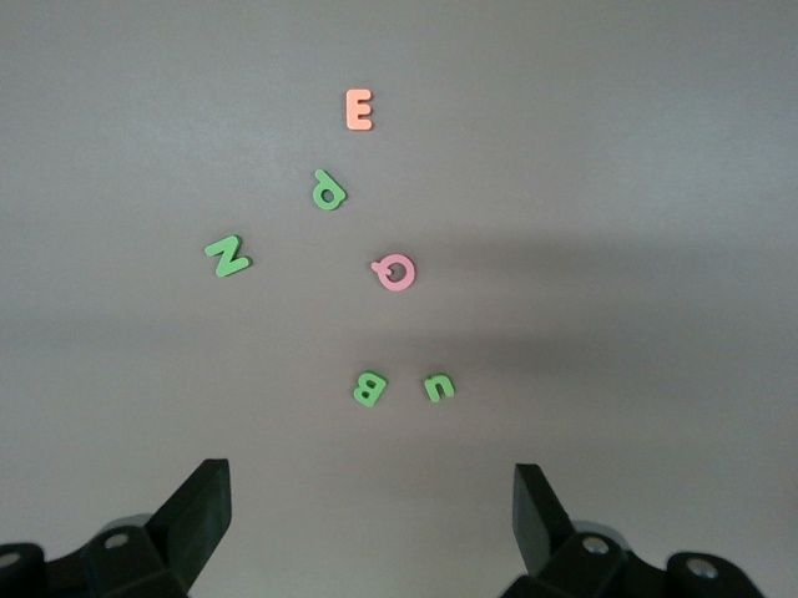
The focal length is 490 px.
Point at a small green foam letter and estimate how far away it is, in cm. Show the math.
Pixel: (226, 248)
Endpoints: (220, 240), (234, 271)
Size in the image = √((234 - 220)² + (271 - 240)²) = 34 px
Actual size ≈ 3.0 cm
Distance from the camera = focal length × actual size / size in the image = 490 × 3.0 / 34 = 43.2 cm
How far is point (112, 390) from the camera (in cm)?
46.1
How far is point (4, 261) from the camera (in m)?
0.432
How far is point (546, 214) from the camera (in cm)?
42.6
